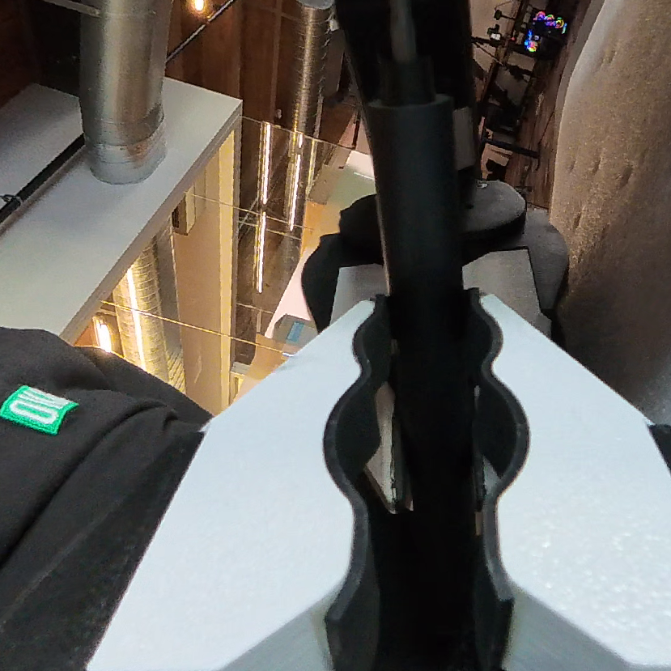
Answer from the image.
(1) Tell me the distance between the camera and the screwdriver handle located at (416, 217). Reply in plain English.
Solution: Depth: 12.4cm.
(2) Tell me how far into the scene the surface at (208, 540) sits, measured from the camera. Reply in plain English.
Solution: That's 8.0cm.
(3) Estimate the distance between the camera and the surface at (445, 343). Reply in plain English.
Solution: The surface at (445, 343) sits about 13.6cm away.
